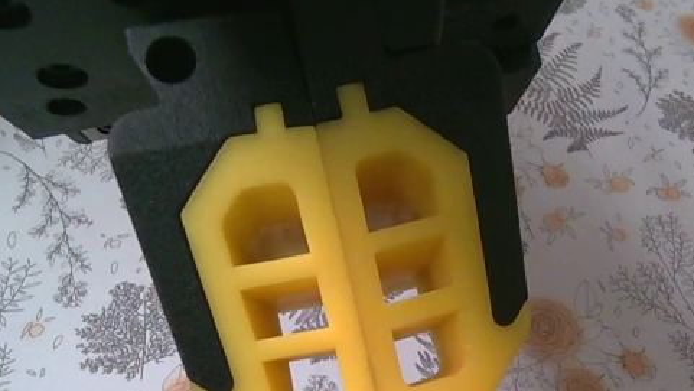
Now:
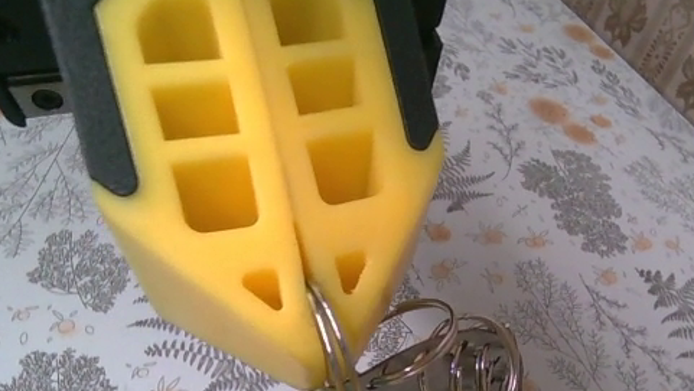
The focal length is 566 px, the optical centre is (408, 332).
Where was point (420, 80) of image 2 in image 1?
moved
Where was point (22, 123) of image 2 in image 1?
moved
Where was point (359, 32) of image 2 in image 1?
moved
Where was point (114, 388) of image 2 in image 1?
hidden
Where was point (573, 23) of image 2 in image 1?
out of view
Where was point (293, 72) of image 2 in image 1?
moved
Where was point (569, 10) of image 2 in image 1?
out of view
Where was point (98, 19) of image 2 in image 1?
moved
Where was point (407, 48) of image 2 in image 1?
moved
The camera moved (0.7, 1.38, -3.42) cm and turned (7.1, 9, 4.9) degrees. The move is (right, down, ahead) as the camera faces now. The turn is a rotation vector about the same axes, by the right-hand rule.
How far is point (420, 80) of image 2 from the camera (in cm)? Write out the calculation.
Match in image 1: it moved, so can't triangulate
Depth ≈ 8.7 cm
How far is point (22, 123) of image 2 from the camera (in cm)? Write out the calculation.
Match in image 1: it moved, so can't triangulate
Depth ≈ 12.9 cm
